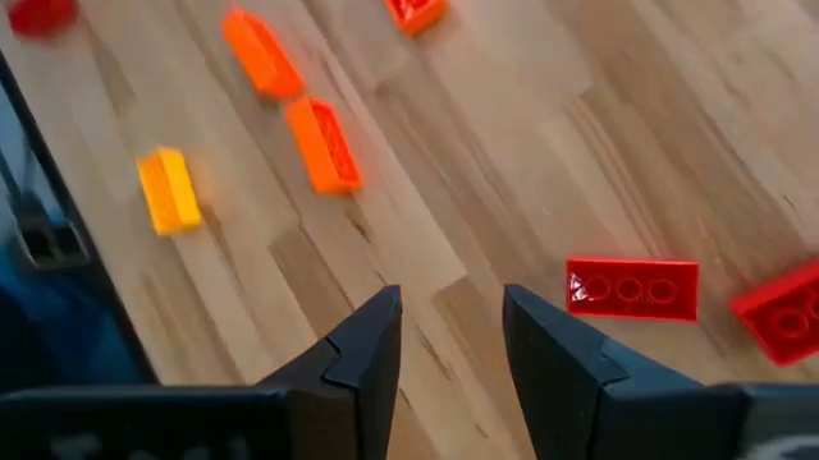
1. Could you tell me the width of the red block? I need it in cm. No need to be exact.
approximately 3 centimeters
2. distance camera the red block
I need it in cm. No need to be exact.
approximately 22 centimeters
